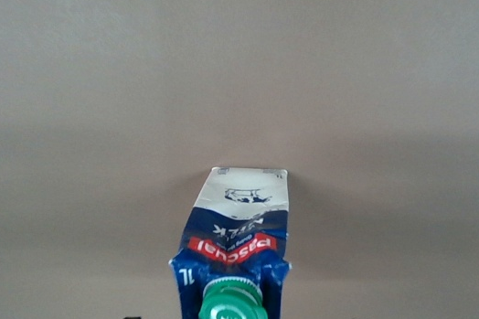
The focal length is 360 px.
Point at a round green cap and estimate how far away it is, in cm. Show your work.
Location: (231, 314)
Edge pixels: (200, 317), (260, 303)
Span in the image = √((260 − 200)² + (317 − 303)²) = 62 px
Real span ≈ 3.1 cm
Depth = focal length × real span ÷ span in the image = 360 × 3.1 ÷ 62 = 18.0 cm
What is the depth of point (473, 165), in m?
0.347
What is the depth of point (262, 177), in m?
0.316
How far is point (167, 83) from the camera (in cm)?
32.1
